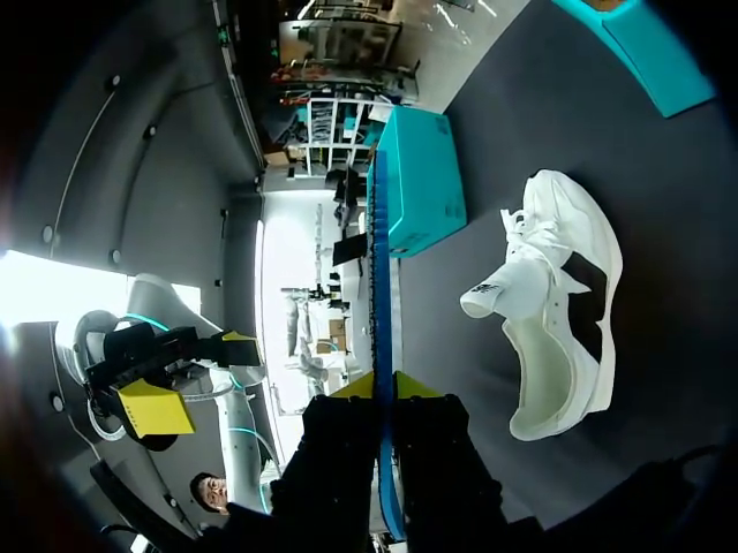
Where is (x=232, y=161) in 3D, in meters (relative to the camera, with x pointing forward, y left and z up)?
(3.483, 2.933, 2.309)

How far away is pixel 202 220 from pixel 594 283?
4.733m

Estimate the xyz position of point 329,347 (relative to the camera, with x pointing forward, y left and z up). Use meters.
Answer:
(4.271, 1.066, -1.175)

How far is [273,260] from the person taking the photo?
4325mm

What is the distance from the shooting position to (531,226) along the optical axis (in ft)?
0.710

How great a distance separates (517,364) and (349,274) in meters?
1.869

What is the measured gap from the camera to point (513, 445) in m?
0.302

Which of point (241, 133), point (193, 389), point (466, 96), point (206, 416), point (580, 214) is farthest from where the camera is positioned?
point (241, 133)

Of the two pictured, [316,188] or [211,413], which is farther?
[316,188]

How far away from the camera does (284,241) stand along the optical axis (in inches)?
171.84

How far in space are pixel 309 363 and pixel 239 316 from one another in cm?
353.8

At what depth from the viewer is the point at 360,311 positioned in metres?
2.100

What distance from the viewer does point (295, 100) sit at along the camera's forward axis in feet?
7.577

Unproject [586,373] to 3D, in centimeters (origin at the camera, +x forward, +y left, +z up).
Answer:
(15.0, -17.7, -8.0)

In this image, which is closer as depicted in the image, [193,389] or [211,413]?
[193,389]

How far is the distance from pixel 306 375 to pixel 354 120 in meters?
3.409

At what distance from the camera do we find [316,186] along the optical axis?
449.3 centimetres

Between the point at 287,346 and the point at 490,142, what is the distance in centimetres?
160.9

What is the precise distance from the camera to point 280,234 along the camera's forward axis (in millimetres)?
4366

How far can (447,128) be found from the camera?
18.87 inches

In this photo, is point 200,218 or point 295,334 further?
point 200,218

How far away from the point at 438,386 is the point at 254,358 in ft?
1.802

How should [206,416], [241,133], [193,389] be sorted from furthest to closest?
[241,133]
[206,416]
[193,389]
